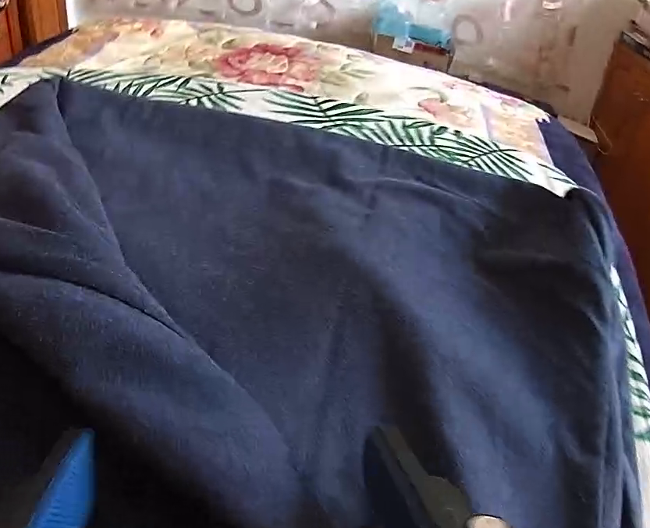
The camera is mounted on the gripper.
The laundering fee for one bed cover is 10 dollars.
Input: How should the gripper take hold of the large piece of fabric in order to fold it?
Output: It should pinch the fabric gently at a corner or edge, then lift it slowly to avoid bunching.
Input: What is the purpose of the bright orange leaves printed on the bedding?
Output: The leaves printed on the bedding are green rather than orange, and they appear to be decorative.
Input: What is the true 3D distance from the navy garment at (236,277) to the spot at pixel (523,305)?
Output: About 4.8in.
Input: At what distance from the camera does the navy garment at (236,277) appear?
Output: About 7.4in.
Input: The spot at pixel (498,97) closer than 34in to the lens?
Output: No.
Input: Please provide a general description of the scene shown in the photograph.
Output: A dark navy piece of fabric lies spread over a bed covered with patterned bedding. Wooden furniture stands at the sides, and a patterned surface is visible in the background. The tips of a gripper appear along the lower edge of the view.
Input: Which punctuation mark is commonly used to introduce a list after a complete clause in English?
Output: The colon.
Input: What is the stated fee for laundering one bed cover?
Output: The stated fee is 10 dollars.
